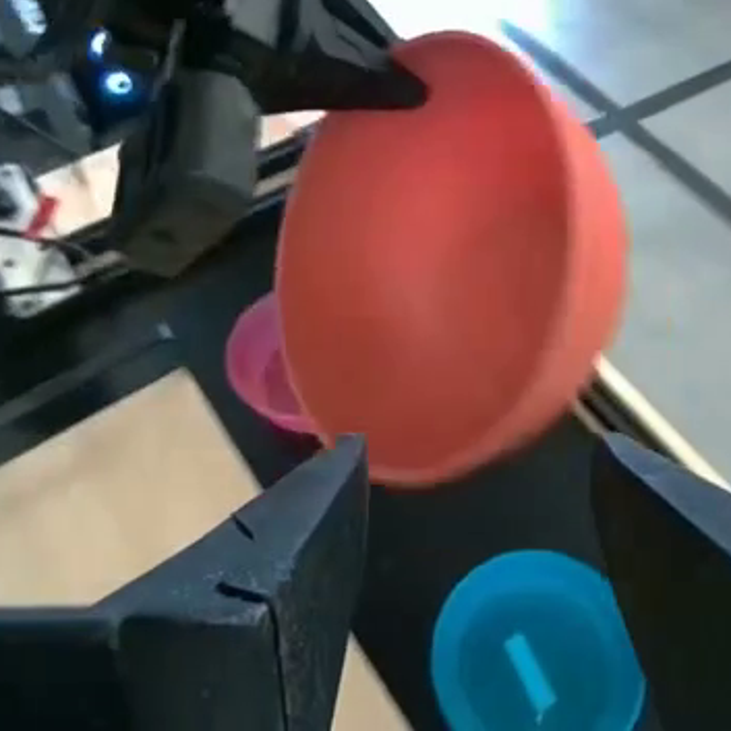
What is the current distance between the fingertips and the cyan bowl @ (529, 638)?
Options: 0.357 metres | 0.678 metres
Answer:
0.357 metres
Estimate how much forward motion is left before the fingertips draw even with the red bowl @ (446, 255).
Options: 0.126 metres | 0.279 metres | 0.188 metres
Answer:
0.188 metres
Lateral shift needed to align the end effector with the red bowl @ (446, 255)?
Answer:
Left 0.005 metres.
